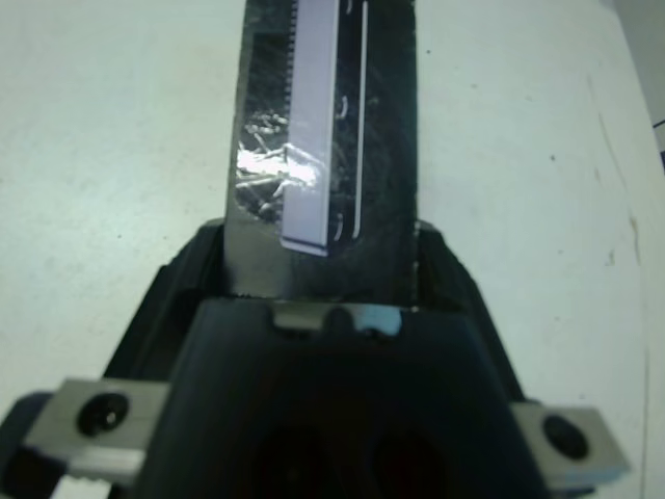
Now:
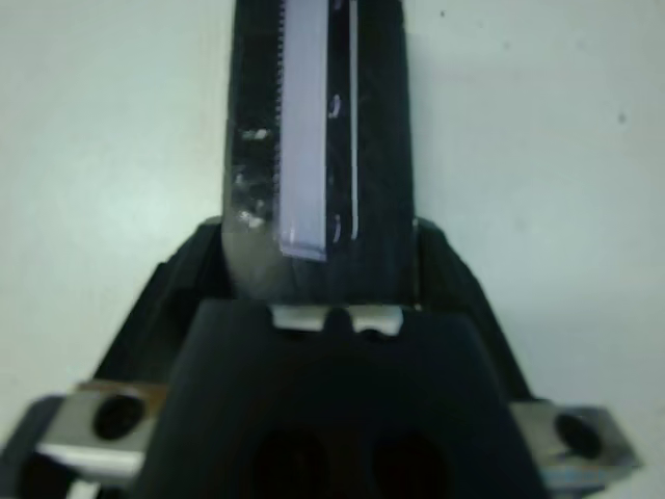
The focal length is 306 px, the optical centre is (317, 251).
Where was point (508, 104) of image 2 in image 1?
[463, 136]
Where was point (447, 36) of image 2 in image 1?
[422, 80]
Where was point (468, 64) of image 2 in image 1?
[435, 102]
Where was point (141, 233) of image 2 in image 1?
[148, 150]
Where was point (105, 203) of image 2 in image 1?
[123, 119]
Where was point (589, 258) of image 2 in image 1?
[519, 265]
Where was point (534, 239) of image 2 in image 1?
[475, 239]
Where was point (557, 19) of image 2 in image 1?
[505, 89]
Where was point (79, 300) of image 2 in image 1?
[72, 190]
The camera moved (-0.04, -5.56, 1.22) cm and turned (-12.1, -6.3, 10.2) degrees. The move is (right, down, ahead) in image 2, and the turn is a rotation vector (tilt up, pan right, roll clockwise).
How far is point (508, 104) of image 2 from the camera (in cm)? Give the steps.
Same point in image 1: (463, 136)
Lens distortion: small
Corrected for the turn = (463, 136) rotated by (12.1, 6.3, -10.2) degrees = (495, 11)
Shift in y = 11 - 104 = -93 px
Pixels from centre = 11 - 251 = -240 px
Depth = (focal length * move down - pixels from centre * move ahead) / shift = (306 * (-5.56) - (-240) * 1.22) / (-93) = (-1701.36 - (-292.8)) / (-93) = -1408.56 / (-93) = 15.1 cm
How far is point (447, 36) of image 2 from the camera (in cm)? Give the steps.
Same point in image 1: (422, 80)
Lens distortion: small
Corrected for the turn = (422, 80) rotated by (12.1, 6.3, -10.2) degrees = (437, -53)
Shift in y = -53 - 36 = -89 px
Pixels from centre = -53 - 251 = -304 px
Depth = (focal length * move down - pixels from centre * move ahead) / shift = (306 * (-5.56) - (-304) * 1.22) / (-89) = (-1701.36 - (-370.88)) / (-89) = -1330.48 / (-89) = 14.9 cm
